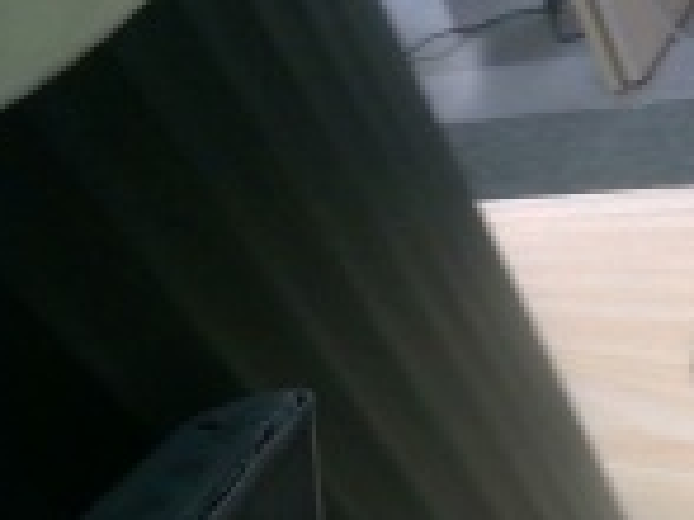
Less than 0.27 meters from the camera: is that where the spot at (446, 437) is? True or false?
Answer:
true
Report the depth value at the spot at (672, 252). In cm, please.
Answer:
35.0 centimeters
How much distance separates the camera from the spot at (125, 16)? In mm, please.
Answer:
102 millimeters
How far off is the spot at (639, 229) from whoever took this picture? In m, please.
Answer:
0.371 meters
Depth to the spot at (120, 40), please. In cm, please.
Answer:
10.5 centimeters
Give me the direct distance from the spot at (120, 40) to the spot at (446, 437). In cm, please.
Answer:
6.5 centimeters
